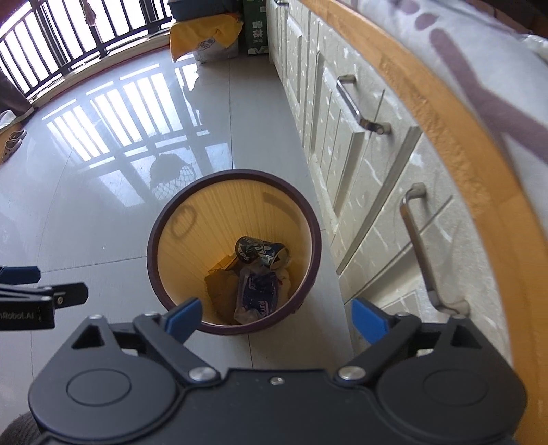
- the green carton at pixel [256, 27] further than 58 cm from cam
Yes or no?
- Yes
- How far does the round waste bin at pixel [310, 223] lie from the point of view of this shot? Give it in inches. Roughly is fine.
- About 14 in from the camera.
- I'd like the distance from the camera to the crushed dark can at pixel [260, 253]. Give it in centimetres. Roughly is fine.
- Roughly 48 cm from the viewpoint.
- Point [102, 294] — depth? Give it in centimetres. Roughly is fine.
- It's roughly 57 cm from the lens.
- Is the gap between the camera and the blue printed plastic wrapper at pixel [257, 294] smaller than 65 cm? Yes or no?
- Yes
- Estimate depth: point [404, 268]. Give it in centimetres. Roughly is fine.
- Around 23 cm.
